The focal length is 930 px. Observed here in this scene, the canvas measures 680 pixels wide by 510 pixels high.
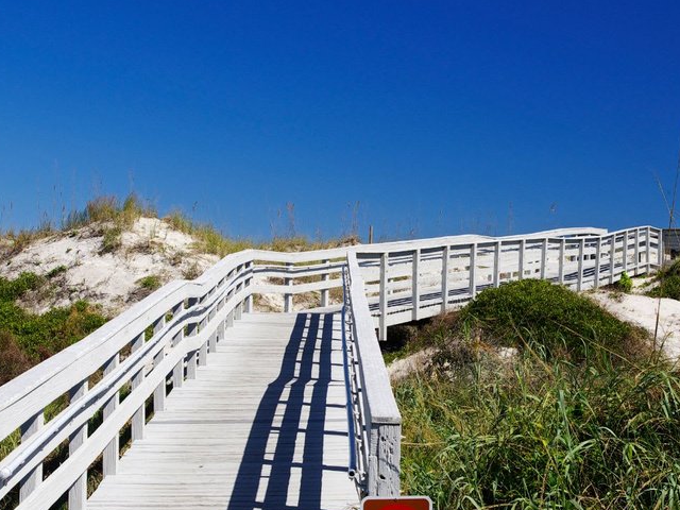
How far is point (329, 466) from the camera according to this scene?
7.74 meters

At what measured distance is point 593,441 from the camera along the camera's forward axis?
19.7 feet

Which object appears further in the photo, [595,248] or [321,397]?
[595,248]

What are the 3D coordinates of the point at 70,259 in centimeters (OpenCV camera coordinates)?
(-693, 15, 2462)

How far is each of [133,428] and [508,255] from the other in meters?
14.1

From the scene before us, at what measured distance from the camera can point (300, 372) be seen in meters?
11.7

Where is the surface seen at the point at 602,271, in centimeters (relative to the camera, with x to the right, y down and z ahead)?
(737, 46, 2547)

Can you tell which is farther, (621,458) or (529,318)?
(529,318)

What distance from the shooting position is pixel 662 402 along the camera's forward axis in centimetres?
628

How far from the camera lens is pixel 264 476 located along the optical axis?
7661mm

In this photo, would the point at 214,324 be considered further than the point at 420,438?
Yes

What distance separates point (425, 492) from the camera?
608 centimetres

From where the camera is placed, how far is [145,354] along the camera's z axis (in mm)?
8466

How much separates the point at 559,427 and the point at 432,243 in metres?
12.1

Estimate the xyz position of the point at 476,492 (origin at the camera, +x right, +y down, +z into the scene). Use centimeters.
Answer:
(88, 153, 584)

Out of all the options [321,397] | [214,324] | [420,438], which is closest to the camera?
[420,438]

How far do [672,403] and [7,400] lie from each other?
4.33m

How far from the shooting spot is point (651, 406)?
6398 mm

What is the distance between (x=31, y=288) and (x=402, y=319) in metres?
10.7

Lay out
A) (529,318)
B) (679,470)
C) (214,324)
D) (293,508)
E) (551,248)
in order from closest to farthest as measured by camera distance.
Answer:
(679,470)
(293,508)
(214,324)
(529,318)
(551,248)

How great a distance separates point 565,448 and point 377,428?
217cm

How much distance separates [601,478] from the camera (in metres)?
6.05

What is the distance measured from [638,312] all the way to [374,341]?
39.5 feet
